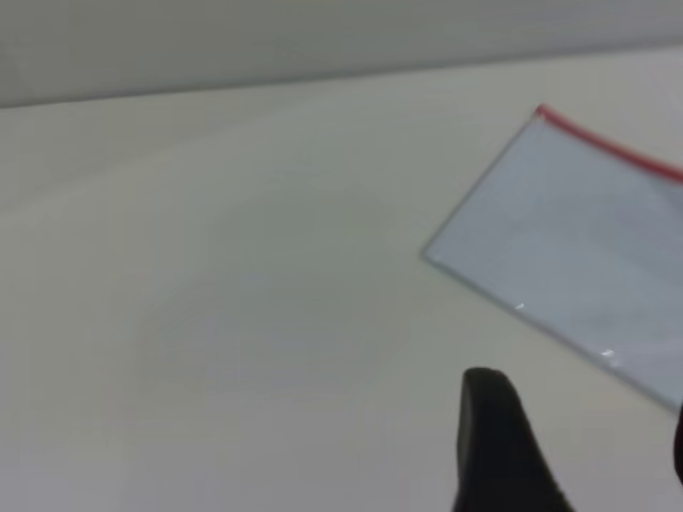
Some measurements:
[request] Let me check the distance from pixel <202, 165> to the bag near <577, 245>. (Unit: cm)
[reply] 37
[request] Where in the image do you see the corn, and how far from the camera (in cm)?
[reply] Corn not visible.
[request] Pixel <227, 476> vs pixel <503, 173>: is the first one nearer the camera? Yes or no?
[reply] Yes.
